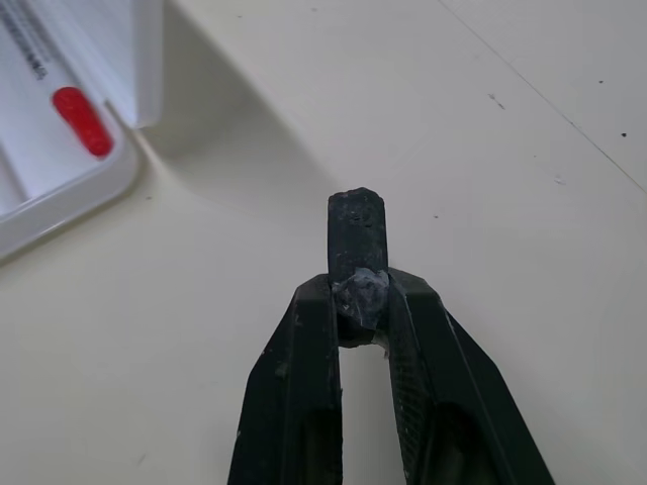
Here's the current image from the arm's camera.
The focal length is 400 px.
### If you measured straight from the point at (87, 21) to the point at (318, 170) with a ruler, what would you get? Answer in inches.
4.5in

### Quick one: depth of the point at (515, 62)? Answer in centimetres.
20.5cm

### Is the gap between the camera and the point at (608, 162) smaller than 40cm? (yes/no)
Yes

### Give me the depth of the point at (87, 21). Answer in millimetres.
164mm

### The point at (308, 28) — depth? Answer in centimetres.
20.8cm

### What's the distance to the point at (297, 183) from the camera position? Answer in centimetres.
16.7cm

